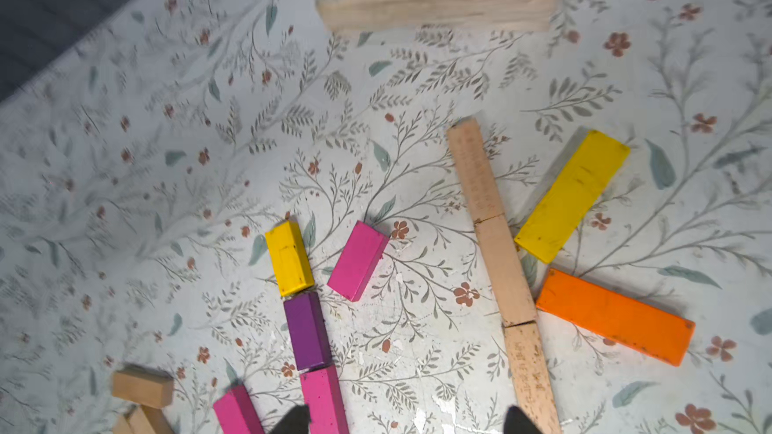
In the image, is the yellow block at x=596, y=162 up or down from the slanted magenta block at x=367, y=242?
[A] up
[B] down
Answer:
A
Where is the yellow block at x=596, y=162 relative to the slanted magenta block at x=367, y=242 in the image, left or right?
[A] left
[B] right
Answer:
B
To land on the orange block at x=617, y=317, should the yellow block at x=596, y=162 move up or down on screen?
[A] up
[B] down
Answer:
B
